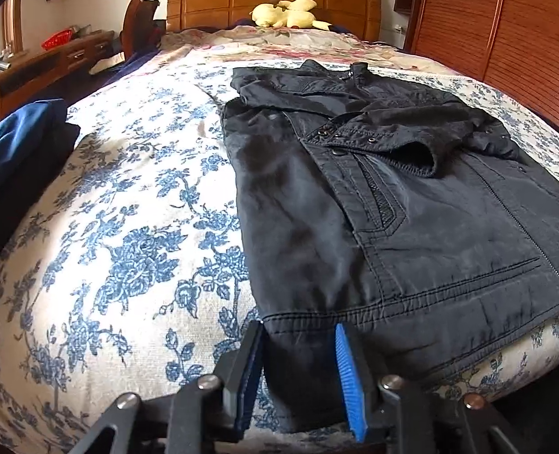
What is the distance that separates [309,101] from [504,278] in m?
0.345

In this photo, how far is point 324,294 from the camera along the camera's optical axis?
12.4cm

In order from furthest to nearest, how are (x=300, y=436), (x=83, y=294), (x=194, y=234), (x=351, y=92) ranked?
(x=351, y=92) > (x=194, y=234) > (x=83, y=294) > (x=300, y=436)

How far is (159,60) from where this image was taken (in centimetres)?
87.8

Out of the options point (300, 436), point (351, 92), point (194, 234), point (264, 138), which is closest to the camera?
point (300, 436)

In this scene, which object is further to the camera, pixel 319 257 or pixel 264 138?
pixel 264 138

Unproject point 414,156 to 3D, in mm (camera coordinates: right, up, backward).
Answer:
(133, 74, -247)

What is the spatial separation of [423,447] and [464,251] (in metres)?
0.144

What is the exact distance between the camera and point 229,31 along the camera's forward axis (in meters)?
1.263

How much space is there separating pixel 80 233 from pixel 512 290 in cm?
30.9

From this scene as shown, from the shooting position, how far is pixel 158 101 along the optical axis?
0.436 m

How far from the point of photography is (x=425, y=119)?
1.118ft

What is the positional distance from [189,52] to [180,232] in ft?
3.818

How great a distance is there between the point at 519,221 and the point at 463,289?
148mm

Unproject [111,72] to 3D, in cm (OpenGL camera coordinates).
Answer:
(-89.3, 83.8, -108.0)

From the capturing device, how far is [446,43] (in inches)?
42.55

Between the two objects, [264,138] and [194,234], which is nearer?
[194,234]

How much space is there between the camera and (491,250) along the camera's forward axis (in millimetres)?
149

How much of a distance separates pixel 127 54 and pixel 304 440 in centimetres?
142.9

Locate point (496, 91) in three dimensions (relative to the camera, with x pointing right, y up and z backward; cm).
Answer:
(72.8, 50.8, -64.4)

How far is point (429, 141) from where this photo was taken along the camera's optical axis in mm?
221

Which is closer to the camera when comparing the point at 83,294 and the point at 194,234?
the point at 83,294

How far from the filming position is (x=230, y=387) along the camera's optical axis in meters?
0.070
